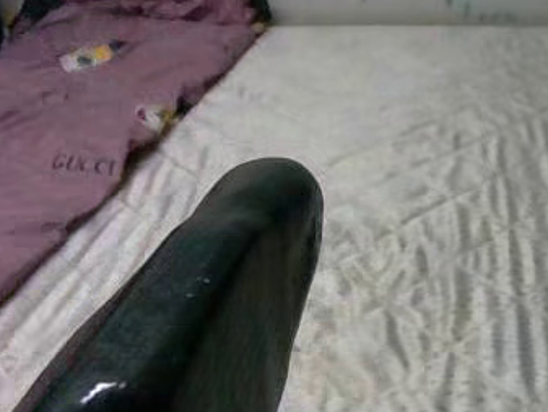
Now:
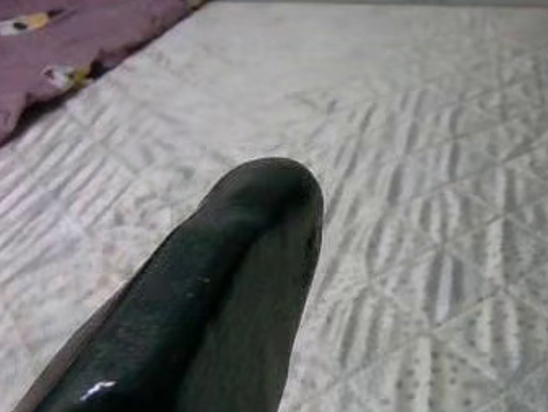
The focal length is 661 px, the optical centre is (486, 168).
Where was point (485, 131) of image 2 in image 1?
out of view
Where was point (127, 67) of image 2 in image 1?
[212, 103]
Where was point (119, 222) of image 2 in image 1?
hidden
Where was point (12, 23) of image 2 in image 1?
[75, 57]
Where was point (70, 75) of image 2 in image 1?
[160, 115]
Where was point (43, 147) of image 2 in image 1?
[158, 199]
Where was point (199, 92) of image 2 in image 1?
[303, 129]
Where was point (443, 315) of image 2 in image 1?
out of view
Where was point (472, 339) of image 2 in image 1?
out of view
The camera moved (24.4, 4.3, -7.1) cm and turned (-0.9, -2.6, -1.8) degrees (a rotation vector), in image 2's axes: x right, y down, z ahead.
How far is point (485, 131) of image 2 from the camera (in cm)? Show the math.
Match in image 1: out of view, so can't triangulate
Estimated depth ≈ 98.1 cm
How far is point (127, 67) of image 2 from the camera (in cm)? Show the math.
Match in image 1: (212, 103)
Lens distortion: small
With the camera's turn undone = (212, 103) rotated by (0.9, 2.6, 1.8) degrees = (248, 86)
Shift in x = 248 - 127 = 121 px
Pixels from centre = 248 - 486 = -238 px
Depth = (focal length × move right - pixels from centre × move ahead) / shift = (661 × 24.4 - (-238) × (-7.1)) / 121 = (16128.4 - 1689.8) / 121 = 14438.6 / 121 = 119.3 cm
